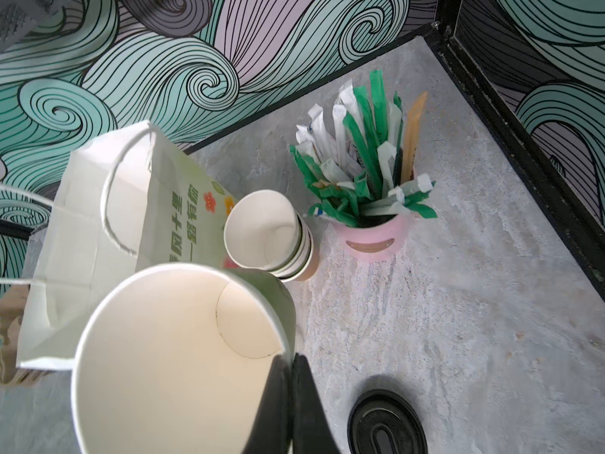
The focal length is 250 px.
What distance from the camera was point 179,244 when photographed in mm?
259

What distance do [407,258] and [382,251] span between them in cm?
7.4

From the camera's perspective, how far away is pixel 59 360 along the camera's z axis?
19.2cm

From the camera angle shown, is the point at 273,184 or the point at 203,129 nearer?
the point at 273,184

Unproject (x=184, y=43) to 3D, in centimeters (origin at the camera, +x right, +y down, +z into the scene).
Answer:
(-21.3, -31.0, 44.6)

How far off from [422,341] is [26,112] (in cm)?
79.1

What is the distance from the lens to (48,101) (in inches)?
18.25

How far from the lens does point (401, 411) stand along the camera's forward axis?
309 mm

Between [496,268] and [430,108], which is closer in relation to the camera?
[496,268]

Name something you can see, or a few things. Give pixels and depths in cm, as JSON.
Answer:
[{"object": "pink holder", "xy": [373, 239], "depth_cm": 29.5}]

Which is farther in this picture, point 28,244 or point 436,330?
point 28,244

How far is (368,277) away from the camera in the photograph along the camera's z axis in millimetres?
399

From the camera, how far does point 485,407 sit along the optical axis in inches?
12.50

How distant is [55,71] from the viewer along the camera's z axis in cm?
42.6

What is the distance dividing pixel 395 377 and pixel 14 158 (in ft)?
2.809

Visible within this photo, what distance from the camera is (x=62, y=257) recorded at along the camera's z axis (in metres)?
0.247

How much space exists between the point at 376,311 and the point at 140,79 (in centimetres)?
57.9

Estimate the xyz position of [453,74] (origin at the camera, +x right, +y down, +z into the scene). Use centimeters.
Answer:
(26.9, -25.6, 46.9)
